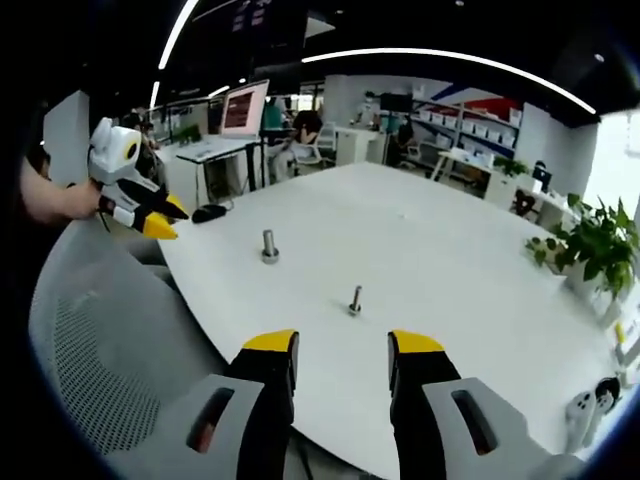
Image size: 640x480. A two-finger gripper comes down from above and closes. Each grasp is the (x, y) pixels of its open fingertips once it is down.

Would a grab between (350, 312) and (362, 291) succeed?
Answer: Yes

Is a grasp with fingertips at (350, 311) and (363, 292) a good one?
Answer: Yes

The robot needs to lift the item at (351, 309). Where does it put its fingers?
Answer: [[343, 304], [368, 297]]

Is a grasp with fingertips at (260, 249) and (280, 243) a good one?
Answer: Yes

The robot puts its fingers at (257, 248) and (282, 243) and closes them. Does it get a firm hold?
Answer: Yes

